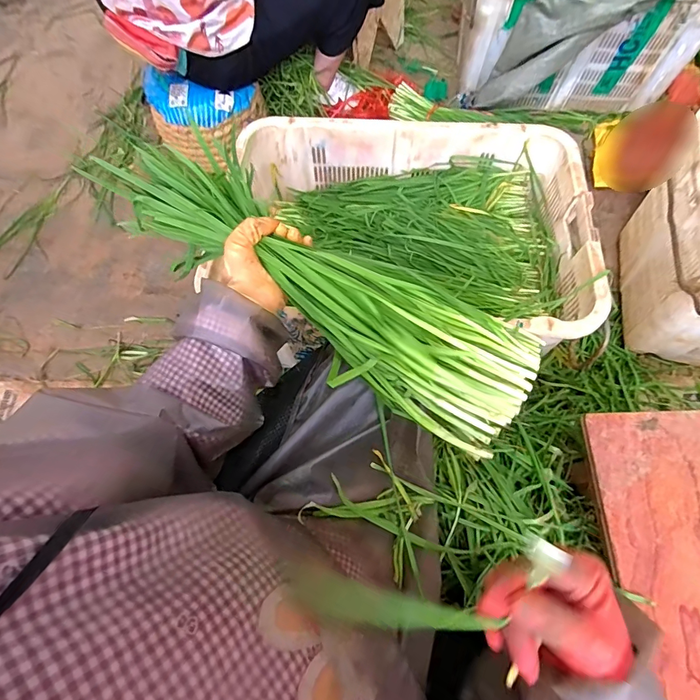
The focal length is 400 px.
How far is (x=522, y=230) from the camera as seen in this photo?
837 millimetres

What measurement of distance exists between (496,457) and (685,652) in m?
0.292

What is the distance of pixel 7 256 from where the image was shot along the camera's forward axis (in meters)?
1.121

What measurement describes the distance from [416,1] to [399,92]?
28.51 inches

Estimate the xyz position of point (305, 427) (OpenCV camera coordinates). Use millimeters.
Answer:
(-49, 84, 440)

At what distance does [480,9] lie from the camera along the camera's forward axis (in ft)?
3.311

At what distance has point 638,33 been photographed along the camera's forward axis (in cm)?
106.1

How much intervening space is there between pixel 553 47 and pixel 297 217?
776 mm

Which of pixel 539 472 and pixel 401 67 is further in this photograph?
pixel 401 67

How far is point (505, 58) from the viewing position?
1104 millimetres

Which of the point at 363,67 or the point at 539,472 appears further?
the point at 363,67

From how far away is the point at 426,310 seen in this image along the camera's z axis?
0.409 m

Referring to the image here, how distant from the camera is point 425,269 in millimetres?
784

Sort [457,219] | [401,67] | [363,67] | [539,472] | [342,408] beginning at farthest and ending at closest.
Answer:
[401,67], [363,67], [457,219], [539,472], [342,408]

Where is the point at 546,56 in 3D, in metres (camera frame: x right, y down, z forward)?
(0.498, -0.745, 1.019)

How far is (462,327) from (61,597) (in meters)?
0.356

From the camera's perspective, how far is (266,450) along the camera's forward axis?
44.3cm

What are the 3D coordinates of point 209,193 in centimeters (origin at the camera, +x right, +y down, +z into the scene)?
(-16.0, -17.8, 45.9)

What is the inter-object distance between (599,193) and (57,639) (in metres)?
1.477

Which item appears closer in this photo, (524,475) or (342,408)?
(342,408)

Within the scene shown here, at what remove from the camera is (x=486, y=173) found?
2.729ft

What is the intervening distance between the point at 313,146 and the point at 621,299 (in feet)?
2.802

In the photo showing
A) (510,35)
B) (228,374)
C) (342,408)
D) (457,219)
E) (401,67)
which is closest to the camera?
(228,374)
